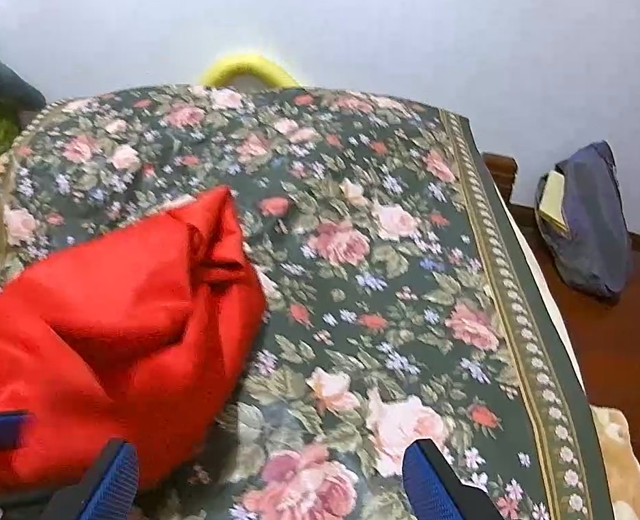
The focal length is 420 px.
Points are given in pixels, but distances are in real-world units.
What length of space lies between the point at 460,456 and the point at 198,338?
6.67 inches

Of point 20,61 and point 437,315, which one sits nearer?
point 437,315

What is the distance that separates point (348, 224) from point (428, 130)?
25.8 cm

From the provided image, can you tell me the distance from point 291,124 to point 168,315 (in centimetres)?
42.4

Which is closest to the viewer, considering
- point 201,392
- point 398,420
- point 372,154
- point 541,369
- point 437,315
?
point 201,392

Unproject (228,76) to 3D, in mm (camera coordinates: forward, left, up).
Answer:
(1247, 273, 602)

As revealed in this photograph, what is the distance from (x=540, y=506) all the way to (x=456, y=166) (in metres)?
0.46

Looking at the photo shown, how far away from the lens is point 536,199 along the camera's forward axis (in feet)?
4.11

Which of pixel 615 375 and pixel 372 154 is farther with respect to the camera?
pixel 615 375

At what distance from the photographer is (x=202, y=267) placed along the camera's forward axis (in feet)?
0.86

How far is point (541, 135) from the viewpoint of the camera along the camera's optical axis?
1.23m

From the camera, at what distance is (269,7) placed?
1.12 m

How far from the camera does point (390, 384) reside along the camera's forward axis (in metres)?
0.27

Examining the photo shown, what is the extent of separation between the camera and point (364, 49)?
1.17 m

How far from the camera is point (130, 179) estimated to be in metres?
0.52

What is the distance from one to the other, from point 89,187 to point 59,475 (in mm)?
443

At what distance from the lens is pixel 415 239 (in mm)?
443

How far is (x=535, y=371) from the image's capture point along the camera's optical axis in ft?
0.97

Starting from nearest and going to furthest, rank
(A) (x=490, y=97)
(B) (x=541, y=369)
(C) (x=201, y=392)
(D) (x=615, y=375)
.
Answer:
(C) (x=201, y=392), (B) (x=541, y=369), (D) (x=615, y=375), (A) (x=490, y=97)

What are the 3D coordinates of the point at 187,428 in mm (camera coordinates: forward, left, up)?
(204, 70, -89)

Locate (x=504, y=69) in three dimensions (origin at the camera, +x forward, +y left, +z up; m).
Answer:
(1.123, -0.577, 0.610)

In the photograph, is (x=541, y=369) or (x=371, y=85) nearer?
(x=541, y=369)

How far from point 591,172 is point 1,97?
202.8cm
